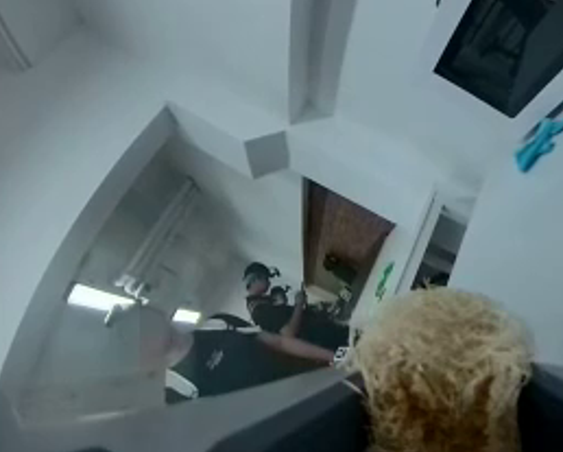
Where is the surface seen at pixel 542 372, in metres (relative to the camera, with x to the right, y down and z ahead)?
(0.070, 0.046, 0.071)

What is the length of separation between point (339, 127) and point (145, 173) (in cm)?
289.4

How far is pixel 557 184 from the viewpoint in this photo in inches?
11.86

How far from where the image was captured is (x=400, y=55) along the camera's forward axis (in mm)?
1013

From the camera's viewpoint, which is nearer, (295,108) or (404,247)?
(404,247)

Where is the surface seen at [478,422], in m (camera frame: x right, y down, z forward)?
(0.051, 0.060, 0.077)

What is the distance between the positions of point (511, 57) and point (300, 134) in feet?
4.180

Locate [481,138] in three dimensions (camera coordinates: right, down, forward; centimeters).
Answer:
(73.9, -34.4, 107.1)

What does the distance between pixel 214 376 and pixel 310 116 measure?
1.174 m

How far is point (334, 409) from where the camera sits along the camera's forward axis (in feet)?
0.275

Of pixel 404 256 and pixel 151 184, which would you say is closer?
pixel 404 256

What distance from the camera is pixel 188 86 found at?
5.607 ft

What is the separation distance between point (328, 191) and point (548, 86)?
81.60 inches

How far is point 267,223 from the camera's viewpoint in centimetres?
363.3

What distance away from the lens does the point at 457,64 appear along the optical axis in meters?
0.413

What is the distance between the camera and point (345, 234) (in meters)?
2.999

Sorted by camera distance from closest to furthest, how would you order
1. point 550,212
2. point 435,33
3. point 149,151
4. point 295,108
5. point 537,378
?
point 537,378
point 550,212
point 435,33
point 295,108
point 149,151

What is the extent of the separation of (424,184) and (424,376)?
149.2 cm

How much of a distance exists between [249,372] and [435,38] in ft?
4.048

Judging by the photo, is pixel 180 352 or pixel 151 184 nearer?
pixel 180 352

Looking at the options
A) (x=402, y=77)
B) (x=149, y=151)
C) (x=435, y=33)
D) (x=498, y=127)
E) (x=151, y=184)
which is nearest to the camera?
(x=435, y=33)

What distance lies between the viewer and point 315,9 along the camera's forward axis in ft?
3.510

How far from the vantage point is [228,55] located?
1.411 meters
